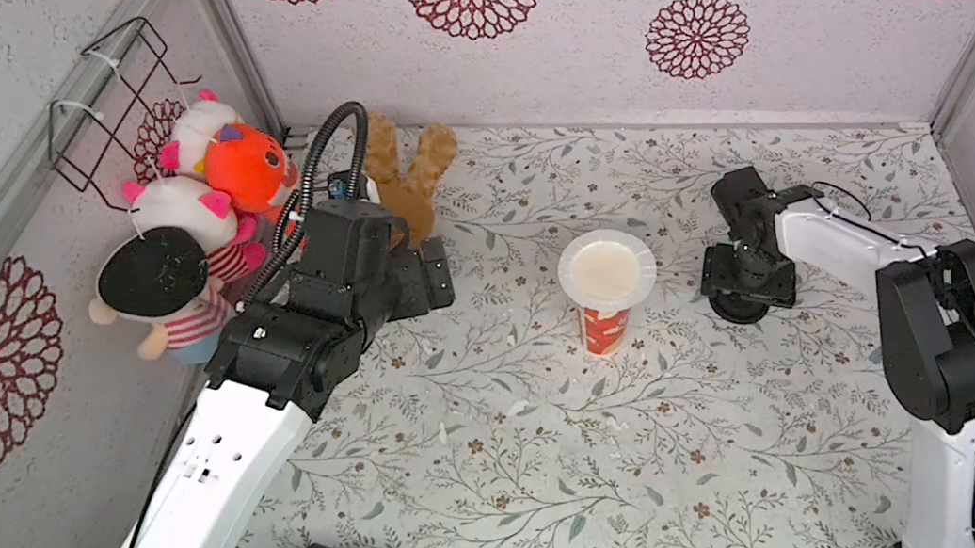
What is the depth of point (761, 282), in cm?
88.7
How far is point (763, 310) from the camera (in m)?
1.006
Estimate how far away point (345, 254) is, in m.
0.524
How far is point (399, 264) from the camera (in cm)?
65.6
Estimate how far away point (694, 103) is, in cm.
125.9
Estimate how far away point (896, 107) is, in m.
1.258
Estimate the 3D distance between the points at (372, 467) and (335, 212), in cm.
46.4
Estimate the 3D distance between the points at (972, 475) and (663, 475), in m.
0.371
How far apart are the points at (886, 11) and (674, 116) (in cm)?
38.2
